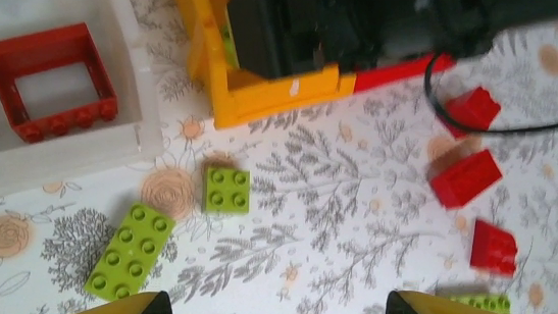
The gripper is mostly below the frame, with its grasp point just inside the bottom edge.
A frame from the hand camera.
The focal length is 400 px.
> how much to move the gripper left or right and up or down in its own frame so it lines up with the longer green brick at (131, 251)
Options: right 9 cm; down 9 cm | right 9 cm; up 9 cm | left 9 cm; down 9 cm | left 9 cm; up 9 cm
left 9 cm; down 9 cm
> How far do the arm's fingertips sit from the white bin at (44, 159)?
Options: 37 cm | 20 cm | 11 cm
20 cm
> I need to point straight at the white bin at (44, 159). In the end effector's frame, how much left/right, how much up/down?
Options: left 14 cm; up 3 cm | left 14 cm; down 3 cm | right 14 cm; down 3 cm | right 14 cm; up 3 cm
left 14 cm; down 3 cm
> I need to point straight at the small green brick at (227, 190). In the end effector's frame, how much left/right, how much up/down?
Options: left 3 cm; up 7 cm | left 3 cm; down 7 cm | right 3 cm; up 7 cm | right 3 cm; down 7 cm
left 3 cm; down 7 cm
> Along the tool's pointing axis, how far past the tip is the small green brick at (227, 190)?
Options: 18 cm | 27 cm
18 cm
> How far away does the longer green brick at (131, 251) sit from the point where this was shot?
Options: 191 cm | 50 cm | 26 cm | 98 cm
26 cm
